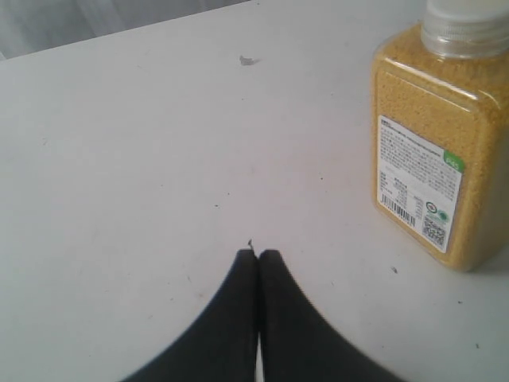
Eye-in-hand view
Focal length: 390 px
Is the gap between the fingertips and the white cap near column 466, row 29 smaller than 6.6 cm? No.
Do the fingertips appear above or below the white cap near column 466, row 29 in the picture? Below.
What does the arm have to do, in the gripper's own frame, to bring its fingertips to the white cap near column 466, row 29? Right: 8.5 cm / up: 7.0 cm / forward: 7.1 cm.
